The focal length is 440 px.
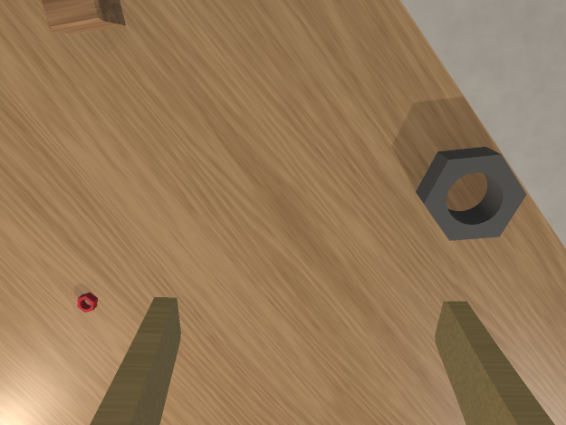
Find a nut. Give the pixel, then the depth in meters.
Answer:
[85,305], 0.258 meters

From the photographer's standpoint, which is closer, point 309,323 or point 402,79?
point 402,79

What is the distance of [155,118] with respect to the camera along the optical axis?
0.728 ft

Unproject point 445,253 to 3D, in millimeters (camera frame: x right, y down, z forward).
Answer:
(84, 21, 229)

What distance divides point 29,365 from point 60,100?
0.169 metres

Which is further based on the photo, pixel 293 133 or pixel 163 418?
pixel 163 418

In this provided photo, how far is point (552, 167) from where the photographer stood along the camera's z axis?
43.20 inches

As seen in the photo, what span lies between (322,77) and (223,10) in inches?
2.16

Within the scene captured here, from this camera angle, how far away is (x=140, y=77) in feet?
0.710

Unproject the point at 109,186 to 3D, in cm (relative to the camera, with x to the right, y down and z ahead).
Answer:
(-9.3, -1.4, 23.6)

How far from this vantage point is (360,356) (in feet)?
0.832

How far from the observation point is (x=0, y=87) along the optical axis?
22.4cm

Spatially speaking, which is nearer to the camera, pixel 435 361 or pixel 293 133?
pixel 293 133

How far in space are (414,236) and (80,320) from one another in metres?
0.199

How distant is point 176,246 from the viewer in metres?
0.243

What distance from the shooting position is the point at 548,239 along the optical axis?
22.2cm

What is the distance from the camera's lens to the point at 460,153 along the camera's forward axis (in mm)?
203

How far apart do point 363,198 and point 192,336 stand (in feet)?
0.423
